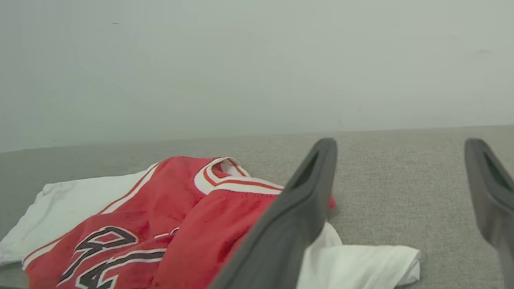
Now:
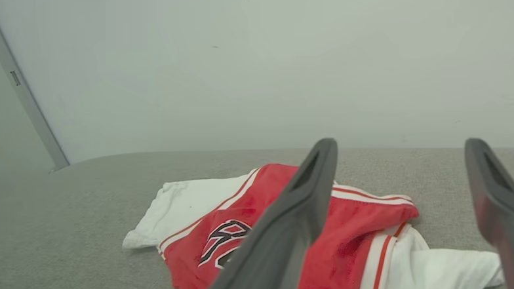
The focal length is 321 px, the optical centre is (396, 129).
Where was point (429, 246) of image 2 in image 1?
[343, 241]
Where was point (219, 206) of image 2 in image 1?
[104, 210]
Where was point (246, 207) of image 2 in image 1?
[133, 209]
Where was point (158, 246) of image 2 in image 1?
[22, 261]
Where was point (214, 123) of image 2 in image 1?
[123, 112]
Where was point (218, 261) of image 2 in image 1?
[80, 279]
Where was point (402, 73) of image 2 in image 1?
[333, 51]
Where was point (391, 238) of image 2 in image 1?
hidden
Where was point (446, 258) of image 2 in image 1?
[357, 254]
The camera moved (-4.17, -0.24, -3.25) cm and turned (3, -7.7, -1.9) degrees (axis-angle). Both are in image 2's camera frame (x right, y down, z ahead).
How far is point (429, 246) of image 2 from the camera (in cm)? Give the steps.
In image 1: (343, 241)
Lens distortion: small
Without the rotation = (343, 241) rotated by (-3, 7.7, 1.9) degrees = (382, 257)
Shift in x = 382 - 429 = -47 px
Pixels from centre = 382 - 396 = -14 px
Depth = (focal length · move right - pixels from centre · move ahead) / shift = (321 · (-4.17) - (-14) · (-3.25)) / (-47) = (-1338.57 - 45.5) / (-47) = -1384.07 / (-47) = 29.4 cm
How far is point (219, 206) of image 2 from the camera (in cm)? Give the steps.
In image 1: (104, 210)
Lens distortion: too large to triangulate
Estimated depth ≈ 36.0 cm
